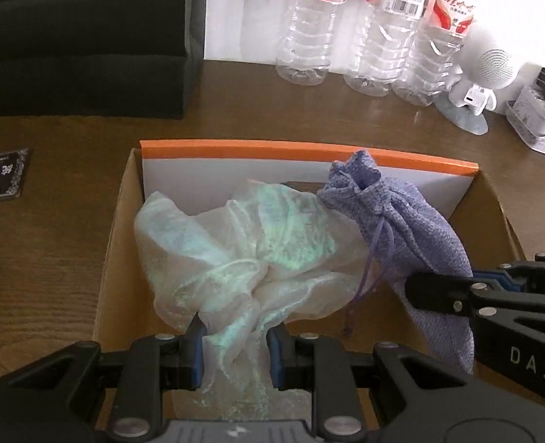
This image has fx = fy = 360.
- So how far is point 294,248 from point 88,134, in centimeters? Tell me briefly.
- Between point 294,248 and point 88,134, the distance is 23.4 cm.
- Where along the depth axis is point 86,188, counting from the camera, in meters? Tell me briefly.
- The distance from the camera to point 86,188 is 0.244 m.
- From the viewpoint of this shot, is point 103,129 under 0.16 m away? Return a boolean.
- false
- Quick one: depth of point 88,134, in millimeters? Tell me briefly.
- Looking through the camera, point 88,134 is about 280 mm away.
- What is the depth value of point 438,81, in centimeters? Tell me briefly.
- The z-distance from the camera to point 438,81 is 37.6 cm.
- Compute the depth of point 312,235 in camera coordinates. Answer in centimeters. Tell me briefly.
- In this image, the depth of point 312,235 is roughly 14.9 cm.
